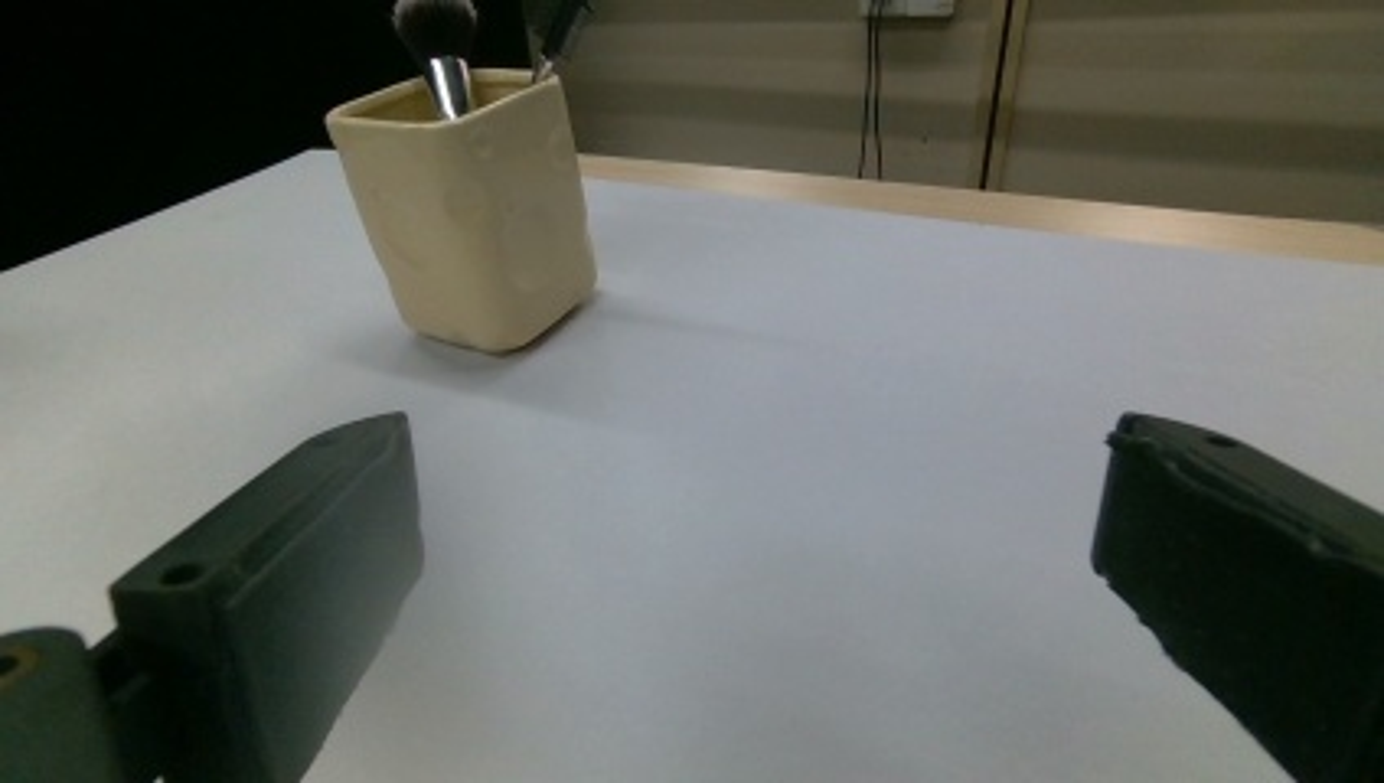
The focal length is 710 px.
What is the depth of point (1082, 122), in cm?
131.3
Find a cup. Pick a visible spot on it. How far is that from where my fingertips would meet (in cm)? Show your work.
Where the fingertips would meet: pixel (747, 431), depth ≈ 11.2 cm
Cup: pixel (471, 203), depth ≈ 28.3 cm
Forward = object depth - fingertip depth = 28.3 - 11.2 = 17.1 cm
Right of the fingertips ≈ -9.6 cm
Down from the fingertips ≈ -8.1 cm
Distance = √(forward² + right² + down²) = √(17.1² + (-9.6)² + (-8.1)²) = 21.2 cm
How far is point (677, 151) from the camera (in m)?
1.690
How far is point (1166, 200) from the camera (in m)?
1.320
